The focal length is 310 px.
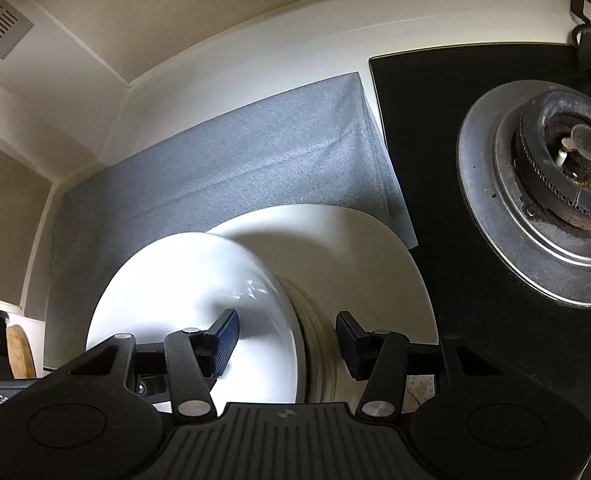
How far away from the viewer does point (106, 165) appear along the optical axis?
0.391 m

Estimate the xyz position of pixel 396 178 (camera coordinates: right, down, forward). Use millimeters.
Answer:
(77, -47, 228)

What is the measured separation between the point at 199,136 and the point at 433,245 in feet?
0.892

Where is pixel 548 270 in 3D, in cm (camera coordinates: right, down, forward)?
(16.4, 1.9, 15.5)

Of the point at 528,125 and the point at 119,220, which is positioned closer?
the point at 528,125

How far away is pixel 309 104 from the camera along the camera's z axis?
287 mm

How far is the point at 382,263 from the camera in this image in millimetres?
157

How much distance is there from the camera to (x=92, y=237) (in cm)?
35.5

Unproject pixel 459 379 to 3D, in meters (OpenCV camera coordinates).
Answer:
(0.040, 0.034, 0.064)

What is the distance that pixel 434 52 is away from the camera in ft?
0.870

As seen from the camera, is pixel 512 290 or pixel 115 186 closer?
pixel 512 290

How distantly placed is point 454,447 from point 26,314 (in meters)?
0.533

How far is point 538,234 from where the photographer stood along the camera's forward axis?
0.532 feet

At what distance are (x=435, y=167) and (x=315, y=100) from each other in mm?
136

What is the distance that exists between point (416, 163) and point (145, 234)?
27.5cm

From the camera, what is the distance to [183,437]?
4.7 cm

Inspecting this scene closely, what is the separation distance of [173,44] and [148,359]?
0.457 m

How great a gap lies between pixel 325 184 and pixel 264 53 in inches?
9.81

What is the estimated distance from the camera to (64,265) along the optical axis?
0.370 m

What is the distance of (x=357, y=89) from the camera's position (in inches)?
10.65

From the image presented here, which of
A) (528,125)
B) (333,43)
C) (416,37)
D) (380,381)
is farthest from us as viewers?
(333,43)

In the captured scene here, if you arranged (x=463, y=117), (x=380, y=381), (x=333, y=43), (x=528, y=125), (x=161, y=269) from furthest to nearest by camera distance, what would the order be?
(x=333, y=43), (x=463, y=117), (x=528, y=125), (x=161, y=269), (x=380, y=381)

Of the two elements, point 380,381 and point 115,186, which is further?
point 115,186
